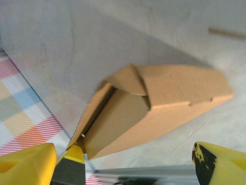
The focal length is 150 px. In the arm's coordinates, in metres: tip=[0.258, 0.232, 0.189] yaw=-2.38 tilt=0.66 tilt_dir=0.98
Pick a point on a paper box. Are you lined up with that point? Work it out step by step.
Paper box: pixel (165, 96)
Where the gripper would land if lowered vertically: (157, 110)
Offset right in the picture: about 0.000 m
Offset up in the picture: about 0.007 m
Picture right, in the arm's axes = (cos(yaw), sin(yaw)) = (cos(-2.38), sin(-2.38)) = (-0.724, -0.690)
Picture up, in the arm's axes = (-sin(yaw), cos(yaw)) = (0.690, -0.724)
Move = offset right * picture right + offset up * picture up = 0.000 * (-0.724, -0.690) + 0.007 * (0.690, -0.724) = (0.005, -0.005) m
Goal = tip + move = (0.258, 0.232) + (0.005, -0.005) = (0.263, 0.227) m
Length of the move = sqrt(0.005^2 + (-0.005)^2) = 0.007 m
Lined up (within 0.02 m)? 0.007 < 0.02, so yes
